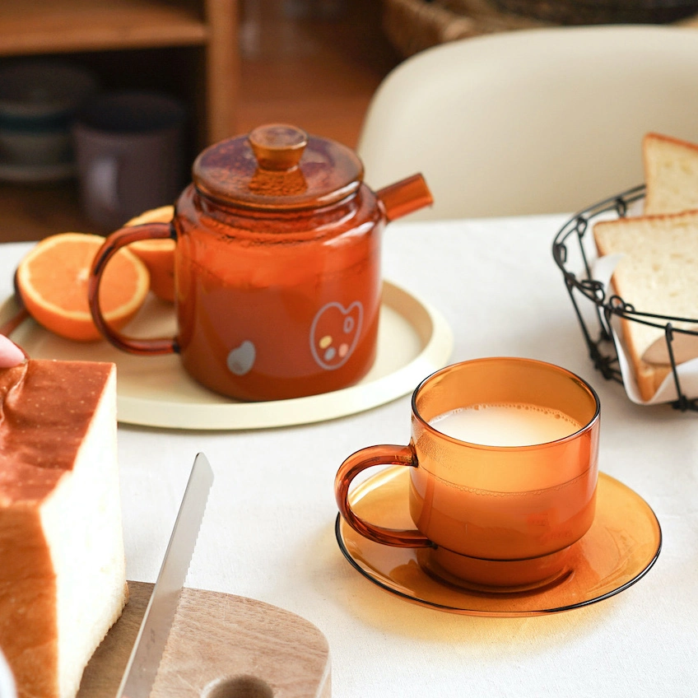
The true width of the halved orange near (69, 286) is 0.075 meters.
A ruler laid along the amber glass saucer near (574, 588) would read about 0.141 meters.
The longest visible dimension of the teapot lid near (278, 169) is 0.086 meters.
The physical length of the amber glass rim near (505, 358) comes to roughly 0.080 meters.
